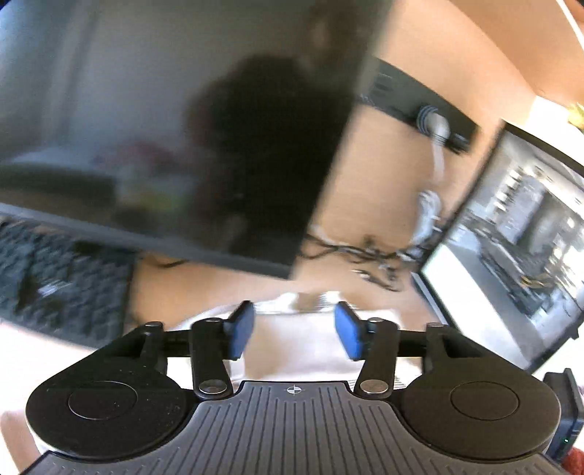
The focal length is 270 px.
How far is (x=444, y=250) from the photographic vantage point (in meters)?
0.51

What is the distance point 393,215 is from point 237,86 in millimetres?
448

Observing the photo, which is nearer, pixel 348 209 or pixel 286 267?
pixel 286 267

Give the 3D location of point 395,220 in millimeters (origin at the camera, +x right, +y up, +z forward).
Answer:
(208, 38, 563)

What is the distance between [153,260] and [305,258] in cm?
26.1

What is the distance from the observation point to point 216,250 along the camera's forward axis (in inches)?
10.29

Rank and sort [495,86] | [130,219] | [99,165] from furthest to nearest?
[495,86] → [130,219] → [99,165]

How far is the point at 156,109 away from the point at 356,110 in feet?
0.56

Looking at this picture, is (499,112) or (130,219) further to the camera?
(499,112)

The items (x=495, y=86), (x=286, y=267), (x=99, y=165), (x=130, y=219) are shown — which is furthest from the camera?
(x=495, y=86)

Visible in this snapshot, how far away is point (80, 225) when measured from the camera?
209 mm

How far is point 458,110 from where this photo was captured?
0.41m

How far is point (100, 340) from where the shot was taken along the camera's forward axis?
0.20 m

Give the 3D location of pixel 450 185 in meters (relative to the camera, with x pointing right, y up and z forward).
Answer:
(0.336, 0.118, 0.529)

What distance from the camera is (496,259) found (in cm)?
38.6

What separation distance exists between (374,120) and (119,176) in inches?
15.62

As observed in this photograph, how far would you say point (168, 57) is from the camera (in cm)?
15.9

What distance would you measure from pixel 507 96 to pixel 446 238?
0.37 metres

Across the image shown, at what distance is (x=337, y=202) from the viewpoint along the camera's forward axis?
1.657ft

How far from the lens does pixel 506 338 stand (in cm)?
32.2

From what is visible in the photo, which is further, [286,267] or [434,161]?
[434,161]

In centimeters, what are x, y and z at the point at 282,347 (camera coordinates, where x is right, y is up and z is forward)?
(-2.1, -12.3, 28.5)

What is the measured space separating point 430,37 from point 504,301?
0.48 metres
